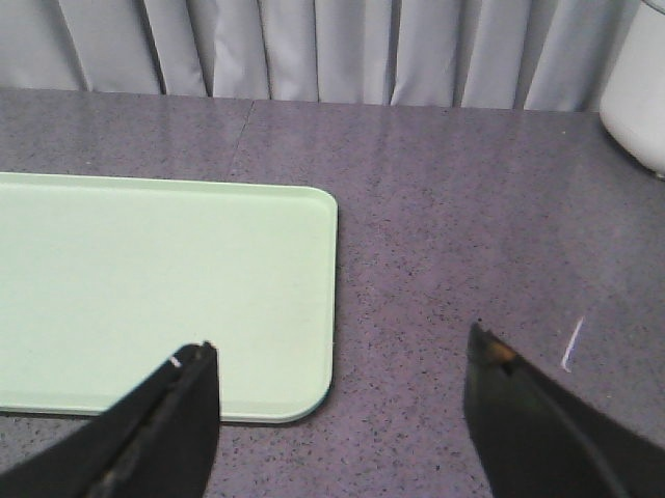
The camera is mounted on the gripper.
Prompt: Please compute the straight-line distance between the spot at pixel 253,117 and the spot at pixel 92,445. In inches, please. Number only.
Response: 24.5

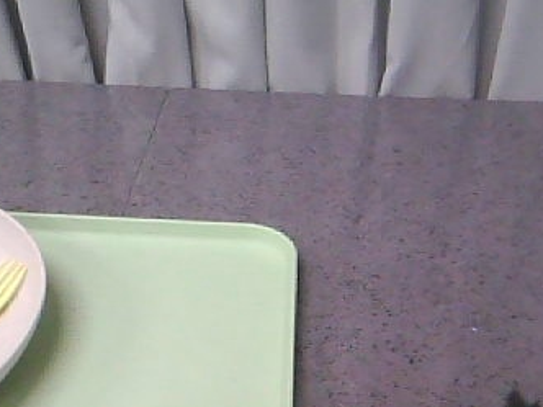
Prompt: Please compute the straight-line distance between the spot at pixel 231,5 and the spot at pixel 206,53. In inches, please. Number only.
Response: 2.0

